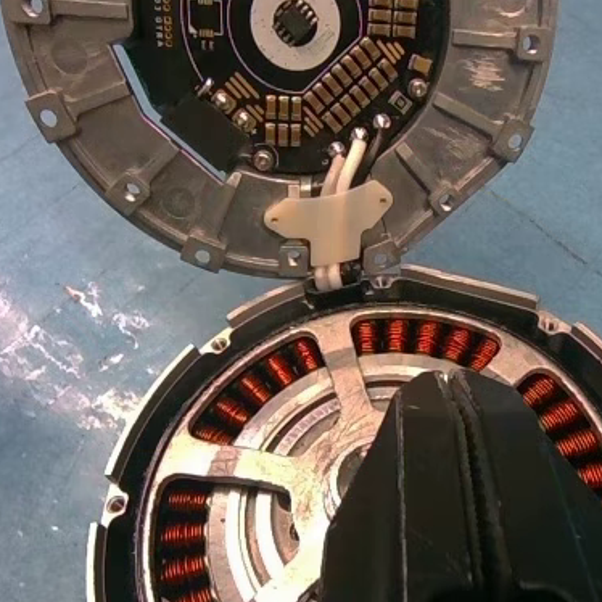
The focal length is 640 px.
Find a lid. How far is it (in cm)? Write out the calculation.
Position in the image: (287, 102)
Edge pixels: (29, 110), (535, 110)
Apparent span = 535 − 29 = 506 px
True span ≈ 8.7 cm
Distance = focal length × true span / apparent span = 640 × 8.7 / 506 = 11.0 cm
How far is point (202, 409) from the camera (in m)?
0.110
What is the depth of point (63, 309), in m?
0.173
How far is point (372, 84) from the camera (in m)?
0.115
